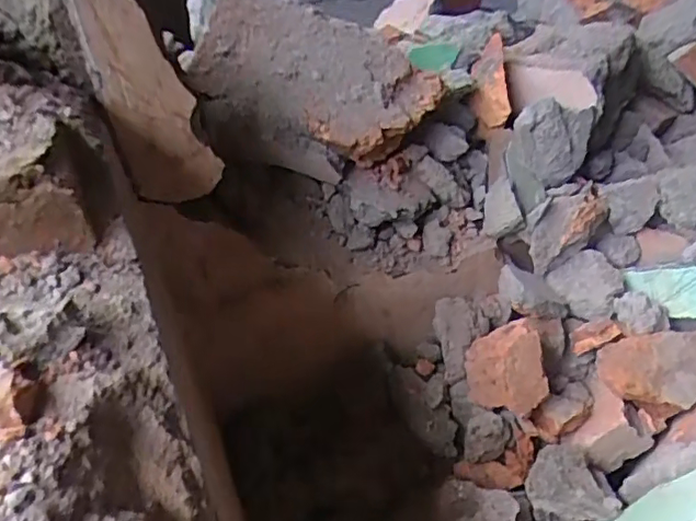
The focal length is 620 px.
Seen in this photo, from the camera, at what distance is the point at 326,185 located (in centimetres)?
49.6

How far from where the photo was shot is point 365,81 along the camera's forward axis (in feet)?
1.627

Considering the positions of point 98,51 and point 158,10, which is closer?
point 98,51

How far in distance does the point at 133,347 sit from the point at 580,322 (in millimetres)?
401

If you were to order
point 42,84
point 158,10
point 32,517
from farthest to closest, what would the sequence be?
point 158,10
point 42,84
point 32,517

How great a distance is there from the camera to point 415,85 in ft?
1.685

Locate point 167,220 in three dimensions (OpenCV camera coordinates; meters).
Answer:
(-0.110, -0.024, 0.394)

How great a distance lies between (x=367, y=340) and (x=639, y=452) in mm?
235

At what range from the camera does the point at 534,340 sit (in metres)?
0.439

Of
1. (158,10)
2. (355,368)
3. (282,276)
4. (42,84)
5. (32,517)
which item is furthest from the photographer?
(158,10)

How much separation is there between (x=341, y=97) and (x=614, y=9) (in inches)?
20.25

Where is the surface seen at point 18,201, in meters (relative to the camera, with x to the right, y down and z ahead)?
(-0.125, -0.022, 0.251)

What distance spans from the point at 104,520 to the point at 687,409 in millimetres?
422

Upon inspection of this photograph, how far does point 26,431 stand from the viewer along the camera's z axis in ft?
0.652

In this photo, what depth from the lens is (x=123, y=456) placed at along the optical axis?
0.706 ft

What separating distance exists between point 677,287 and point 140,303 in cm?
44.1

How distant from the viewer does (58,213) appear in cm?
25.9

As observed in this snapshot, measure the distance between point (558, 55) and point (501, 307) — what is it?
25.3 cm

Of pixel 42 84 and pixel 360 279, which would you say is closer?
pixel 42 84

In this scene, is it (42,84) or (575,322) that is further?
(575,322)

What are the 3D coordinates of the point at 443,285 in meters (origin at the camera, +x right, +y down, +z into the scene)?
(0.081, 0.021, 0.515)

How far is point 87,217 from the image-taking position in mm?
266

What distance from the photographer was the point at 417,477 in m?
0.457
